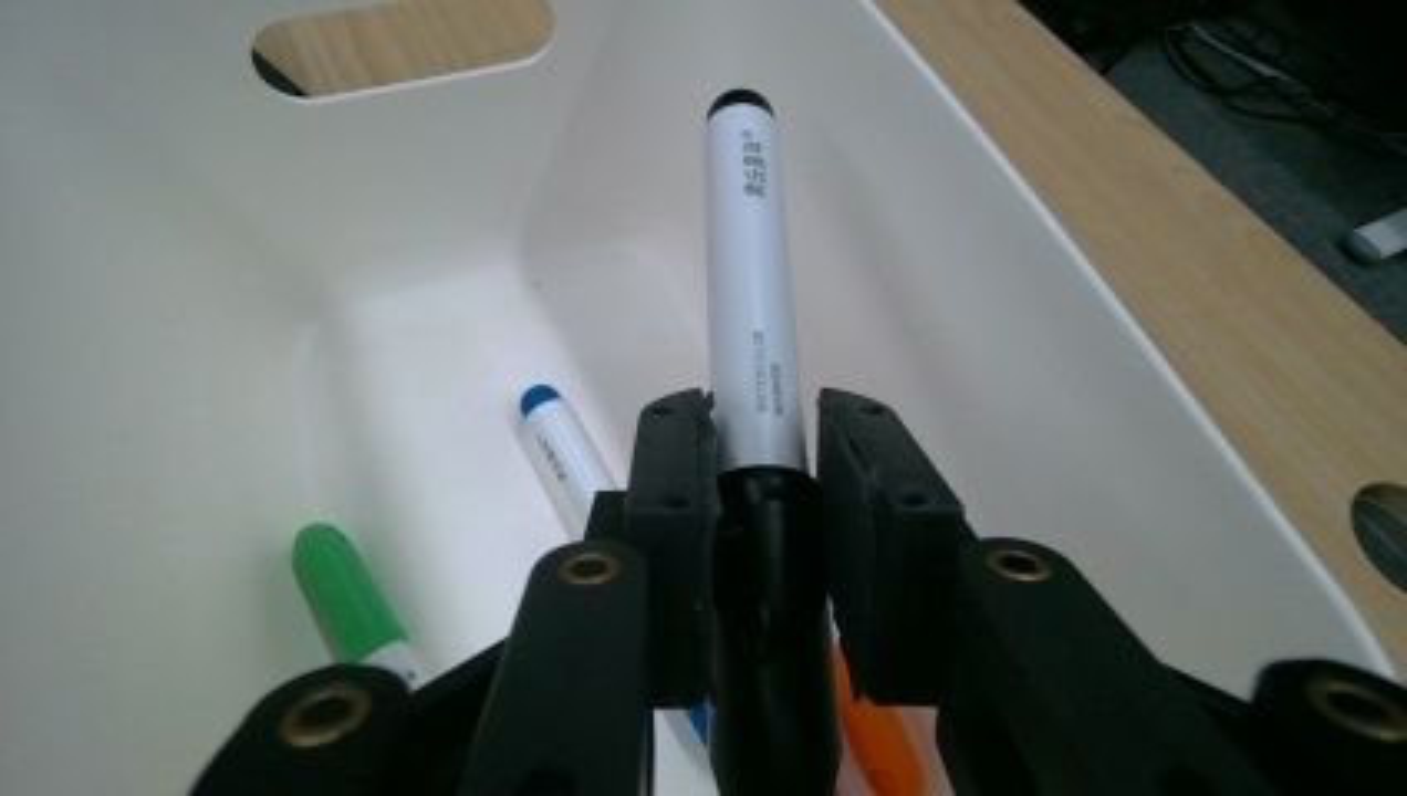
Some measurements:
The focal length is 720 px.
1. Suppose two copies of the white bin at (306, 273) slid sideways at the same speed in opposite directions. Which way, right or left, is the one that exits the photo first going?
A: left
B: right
A
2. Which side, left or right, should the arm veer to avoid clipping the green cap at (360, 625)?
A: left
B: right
B
